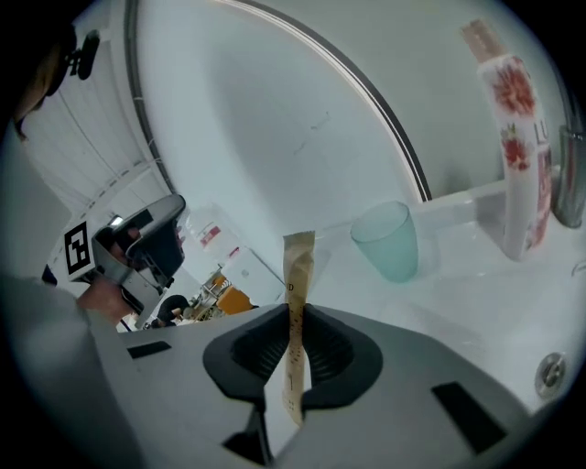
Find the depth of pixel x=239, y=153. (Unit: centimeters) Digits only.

38.3

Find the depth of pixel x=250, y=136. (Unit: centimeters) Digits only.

30.7

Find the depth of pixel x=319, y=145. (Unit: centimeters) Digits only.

23.3

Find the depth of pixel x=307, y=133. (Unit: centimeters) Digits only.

22.5

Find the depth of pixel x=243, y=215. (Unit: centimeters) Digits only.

74.6

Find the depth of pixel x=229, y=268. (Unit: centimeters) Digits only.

106.2

